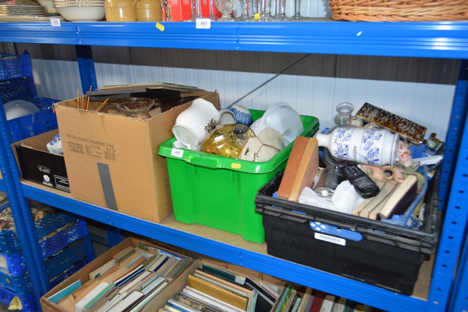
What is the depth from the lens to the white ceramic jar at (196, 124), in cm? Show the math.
Opposite edges: (211, 102), (179, 142)
Real size parallel to the image plane ~ 18.2 cm
Size in pixels = sqrt((211 - 179)**2 + (142 - 102)**2) = 51 px
Focal length ~ 350 px
Distance from the camera = focal length * real size / size in pixels = 350 * 18.2 / 51 = 124.9 cm
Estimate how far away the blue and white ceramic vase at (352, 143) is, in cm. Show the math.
Opposite edges: (317, 142), (396, 149)
Real size parallel to the image plane ~ 23.8 cm
Size in pixels = sqrt((396 - 317)**2 + (149 - 142)**2) = 79 px
Distance from the camera = focal length * real size / size in pixels = 350 * 23.8 / 79 = 105.4 cm
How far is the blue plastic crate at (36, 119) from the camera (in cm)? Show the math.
Opposite edges: (12, 141), (58, 100)
Real size parallel to the image plane ~ 31.2 cm
Size in pixels = sqrt((58 - 12)**2 + (141 - 100)**2) = 62 px
Distance from the camera = focal length * real size / size in pixels = 350 * 31.2 / 62 = 176.1 cm
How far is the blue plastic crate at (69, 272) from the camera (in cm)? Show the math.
Opposite edges: (49, 285), (94, 254)
Real size parallel to the image plane ~ 31.6 cm
Size in pixels = sqrt((94 - 49)**2 + (285 - 254)**2) = 55 px
Distance from the camera = focal length * real size / size in pixels = 350 * 31.6 / 55 = 201.1 cm
